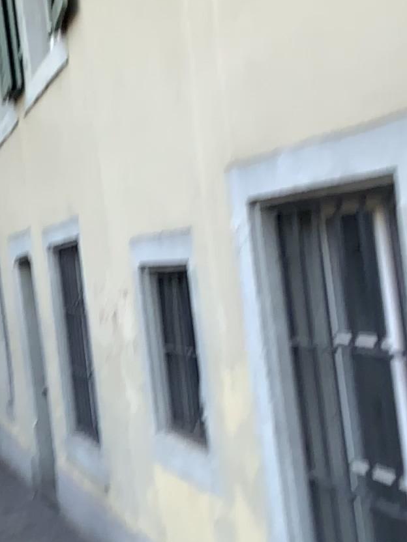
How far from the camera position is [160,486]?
4861 mm

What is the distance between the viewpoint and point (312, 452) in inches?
131

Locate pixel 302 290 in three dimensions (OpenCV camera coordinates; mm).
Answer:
(316, 64, 3342)

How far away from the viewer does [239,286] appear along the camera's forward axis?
3488mm

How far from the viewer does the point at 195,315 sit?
400 cm

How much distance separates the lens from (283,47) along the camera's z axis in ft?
9.44

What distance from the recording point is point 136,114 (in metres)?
4.51

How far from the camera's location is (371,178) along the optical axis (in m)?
2.79

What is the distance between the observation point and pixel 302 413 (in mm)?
3361

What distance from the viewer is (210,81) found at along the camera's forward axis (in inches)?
137
